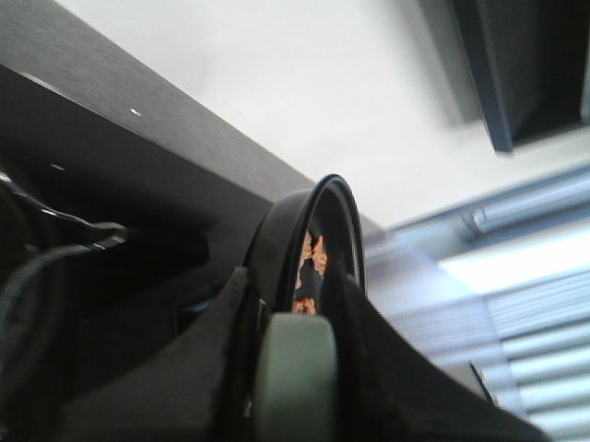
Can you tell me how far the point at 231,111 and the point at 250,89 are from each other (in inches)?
2.00

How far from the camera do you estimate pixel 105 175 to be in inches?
15.25

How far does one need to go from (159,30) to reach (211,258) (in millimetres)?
238

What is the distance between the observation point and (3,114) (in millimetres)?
321

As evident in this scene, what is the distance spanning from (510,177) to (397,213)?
9.90 inches

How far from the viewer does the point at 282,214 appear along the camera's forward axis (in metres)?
0.17

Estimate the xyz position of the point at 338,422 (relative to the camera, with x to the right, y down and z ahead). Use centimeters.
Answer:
(0.8, 4.0, 8.2)

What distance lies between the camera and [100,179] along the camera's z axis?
0.38 meters

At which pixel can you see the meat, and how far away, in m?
[319, 253], 0.230 m

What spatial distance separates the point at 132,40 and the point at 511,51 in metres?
0.43

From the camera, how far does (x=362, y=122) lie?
684 millimetres

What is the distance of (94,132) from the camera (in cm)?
39.4

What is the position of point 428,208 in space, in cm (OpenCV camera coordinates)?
(31.2, 1.9, 106.8)

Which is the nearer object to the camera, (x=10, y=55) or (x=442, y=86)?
(x=10, y=55)

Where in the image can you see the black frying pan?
(277, 230)

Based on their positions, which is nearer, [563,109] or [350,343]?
[350,343]

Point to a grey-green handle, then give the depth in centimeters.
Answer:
(294, 378), 8.5 centimeters

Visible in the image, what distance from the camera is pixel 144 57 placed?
1.603 feet

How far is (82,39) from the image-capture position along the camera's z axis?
1.386 feet

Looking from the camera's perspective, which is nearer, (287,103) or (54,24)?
(54,24)
